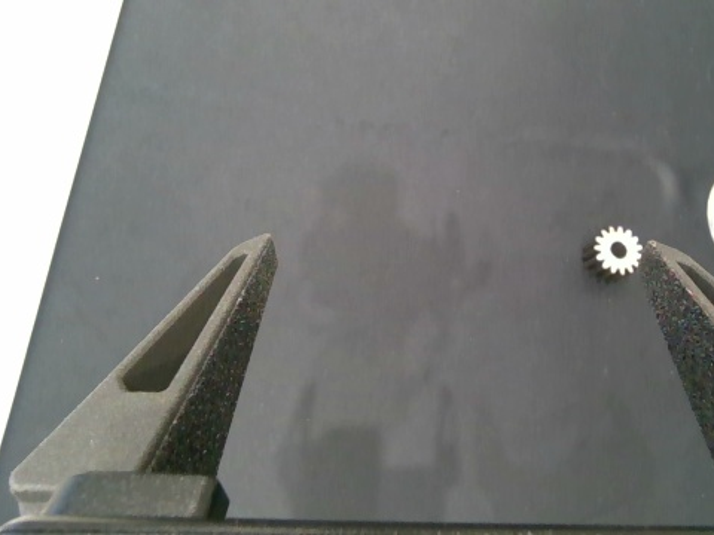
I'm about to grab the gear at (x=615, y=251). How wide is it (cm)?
4.6
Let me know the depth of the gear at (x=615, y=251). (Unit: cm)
41.3
